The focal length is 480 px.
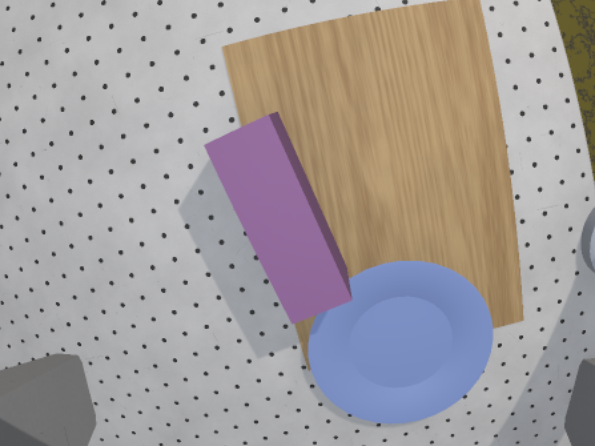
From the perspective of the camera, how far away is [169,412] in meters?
0.483

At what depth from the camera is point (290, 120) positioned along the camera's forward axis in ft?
1.307

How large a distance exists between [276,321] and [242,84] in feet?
0.715

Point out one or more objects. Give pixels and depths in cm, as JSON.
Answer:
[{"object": "plate", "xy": [402, 342], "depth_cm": 44.3}, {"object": "block", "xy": [281, 217], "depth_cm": 34.4}]

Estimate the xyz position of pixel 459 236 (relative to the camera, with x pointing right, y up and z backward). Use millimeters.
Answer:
(147, -11, -417)

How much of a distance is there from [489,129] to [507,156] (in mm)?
30

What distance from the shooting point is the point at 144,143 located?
1.344 ft

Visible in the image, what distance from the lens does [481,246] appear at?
419 millimetres

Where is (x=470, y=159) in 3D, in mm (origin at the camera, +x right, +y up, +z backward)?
(150, 57, -399)

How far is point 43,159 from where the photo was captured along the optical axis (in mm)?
417

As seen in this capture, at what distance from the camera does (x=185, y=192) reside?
16.52 inches

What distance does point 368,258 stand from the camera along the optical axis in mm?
427

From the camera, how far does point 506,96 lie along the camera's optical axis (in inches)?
15.14
